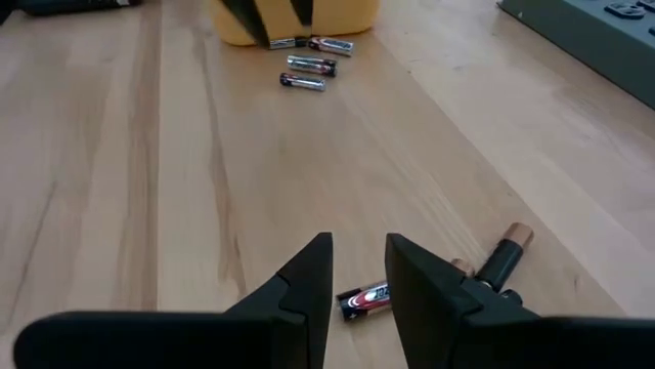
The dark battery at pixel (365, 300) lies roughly 6.9 centimeters from the fingertips.
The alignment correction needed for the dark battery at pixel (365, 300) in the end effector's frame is 0.7 centimeters to the right and 5.6 centimeters down.
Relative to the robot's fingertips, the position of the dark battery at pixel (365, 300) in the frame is lower.
